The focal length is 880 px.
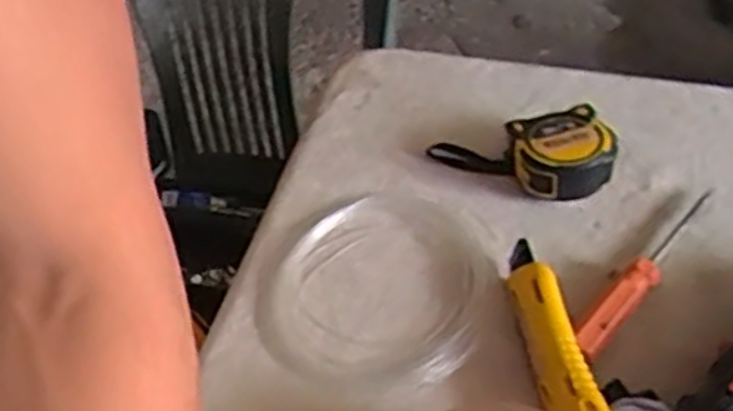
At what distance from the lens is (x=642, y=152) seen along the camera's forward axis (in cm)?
66.0

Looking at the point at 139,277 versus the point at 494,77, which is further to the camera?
the point at 494,77

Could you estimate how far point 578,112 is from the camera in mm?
641

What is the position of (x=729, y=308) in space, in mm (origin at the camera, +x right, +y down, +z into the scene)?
(220, 62, 533)

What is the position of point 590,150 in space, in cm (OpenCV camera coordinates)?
(15.6, -3.8, 61.1)

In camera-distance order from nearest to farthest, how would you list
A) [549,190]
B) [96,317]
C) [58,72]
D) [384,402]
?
[58,72] < [96,317] < [384,402] < [549,190]

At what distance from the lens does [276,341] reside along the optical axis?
0.556m

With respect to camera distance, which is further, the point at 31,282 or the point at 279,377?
the point at 279,377

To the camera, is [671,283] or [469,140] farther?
[469,140]

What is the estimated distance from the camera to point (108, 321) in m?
0.277

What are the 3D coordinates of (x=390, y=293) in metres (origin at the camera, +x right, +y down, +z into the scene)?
(0.016, 0.059, 0.584)

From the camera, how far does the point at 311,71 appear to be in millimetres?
2042

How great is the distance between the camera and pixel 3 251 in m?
0.274

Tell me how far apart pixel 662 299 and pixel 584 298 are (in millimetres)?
53

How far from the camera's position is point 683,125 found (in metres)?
0.653

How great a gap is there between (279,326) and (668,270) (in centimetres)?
25.7

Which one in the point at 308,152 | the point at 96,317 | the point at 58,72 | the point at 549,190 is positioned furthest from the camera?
the point at 308,152

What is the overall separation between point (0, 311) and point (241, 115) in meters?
0.870

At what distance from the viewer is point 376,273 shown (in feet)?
1.961

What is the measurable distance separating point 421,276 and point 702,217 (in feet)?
0.658

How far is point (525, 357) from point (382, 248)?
128 millimetres

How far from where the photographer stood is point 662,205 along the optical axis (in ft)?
2.064

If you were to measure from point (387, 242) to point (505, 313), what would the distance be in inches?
3.92
